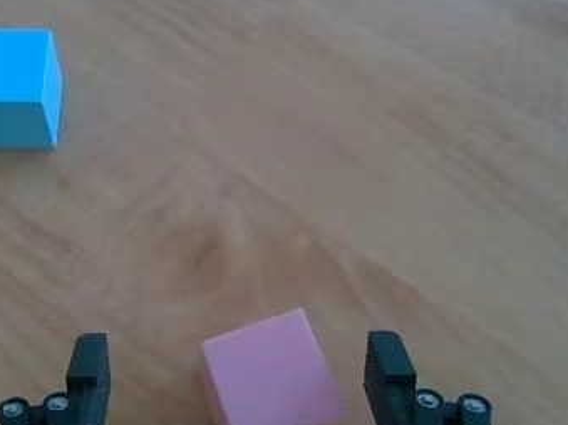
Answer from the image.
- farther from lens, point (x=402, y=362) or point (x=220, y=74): point (x=220, y=74)
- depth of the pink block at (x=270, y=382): 175 millimetres
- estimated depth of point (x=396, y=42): 271 millimetres
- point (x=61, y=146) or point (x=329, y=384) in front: point (x=329, y=384)
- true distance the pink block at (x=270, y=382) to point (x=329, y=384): 15 millimetres
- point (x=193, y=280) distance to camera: 215 millimetres
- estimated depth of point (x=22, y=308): 202 millimetres
